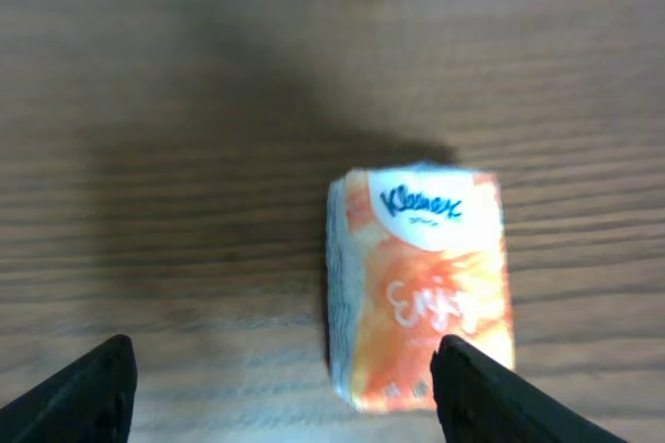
Prompt: what's the side-to-side gap from the fingers to the pack
(A) left 42 millimetres
(B) right 42 millimetres
Response: (B) right 42 millimetres

